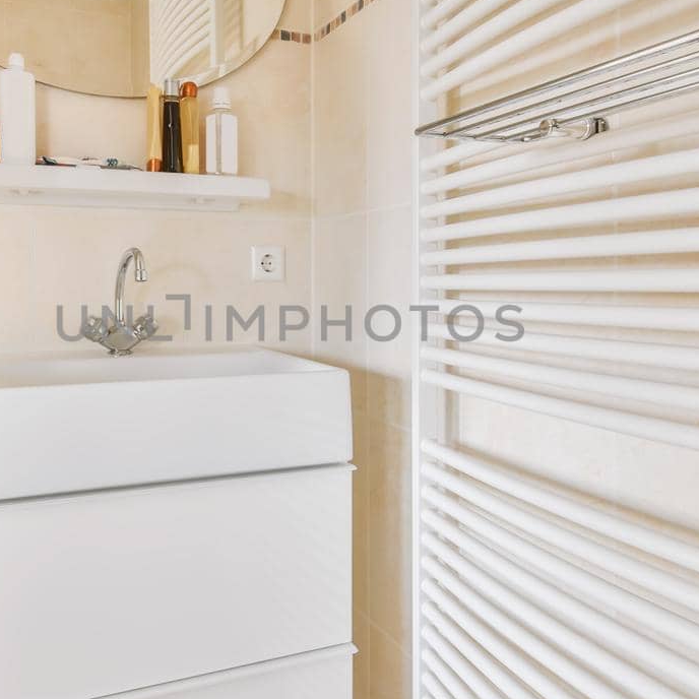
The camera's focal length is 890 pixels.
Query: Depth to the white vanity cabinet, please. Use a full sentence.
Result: The photo places the white vanity cabinet at a depth of 4.2 feet.
